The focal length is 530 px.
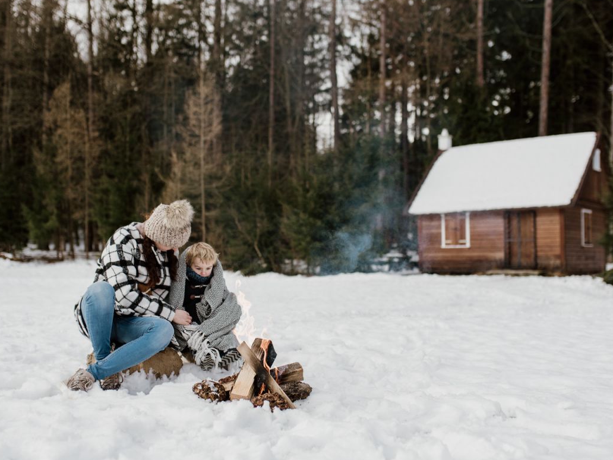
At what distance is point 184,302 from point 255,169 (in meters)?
17.9

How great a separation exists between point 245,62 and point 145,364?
2856cm

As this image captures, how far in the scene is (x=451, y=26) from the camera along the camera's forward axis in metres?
28.2

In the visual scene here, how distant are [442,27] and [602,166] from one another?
1120 centimetres

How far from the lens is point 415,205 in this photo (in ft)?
66.7

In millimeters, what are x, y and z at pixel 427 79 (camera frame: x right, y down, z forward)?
(6649, -8251, 29455)

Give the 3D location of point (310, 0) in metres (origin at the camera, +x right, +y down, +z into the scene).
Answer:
(0.19, -11.15, 26.03)

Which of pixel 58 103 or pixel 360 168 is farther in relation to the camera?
pixel 58 103

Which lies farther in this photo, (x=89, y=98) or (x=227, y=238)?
(x=89, y=98)

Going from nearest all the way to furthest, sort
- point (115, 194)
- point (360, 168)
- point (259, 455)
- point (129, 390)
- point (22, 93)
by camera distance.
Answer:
1. point (259, 455)
2. point (129, 390)
3. point (360, 168)
4. point (115, 194)
5. point (22, 93)

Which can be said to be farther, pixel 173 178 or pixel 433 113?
pixel 433 113

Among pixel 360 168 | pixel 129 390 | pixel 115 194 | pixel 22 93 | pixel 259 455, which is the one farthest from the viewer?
pixel 22 93

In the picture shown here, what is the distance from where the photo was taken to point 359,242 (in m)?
18.9

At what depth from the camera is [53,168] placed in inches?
1017

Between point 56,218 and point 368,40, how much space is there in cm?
1844

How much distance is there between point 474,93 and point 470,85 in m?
0.46

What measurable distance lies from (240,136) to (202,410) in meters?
28.8

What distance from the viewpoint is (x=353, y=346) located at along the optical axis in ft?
20.0

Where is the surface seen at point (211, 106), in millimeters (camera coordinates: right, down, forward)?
(-3814, -4961, 21484)

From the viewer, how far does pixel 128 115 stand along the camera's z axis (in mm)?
27364

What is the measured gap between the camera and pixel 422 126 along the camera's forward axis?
99.3 feet

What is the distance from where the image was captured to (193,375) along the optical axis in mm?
4564

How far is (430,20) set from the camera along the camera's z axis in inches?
1159
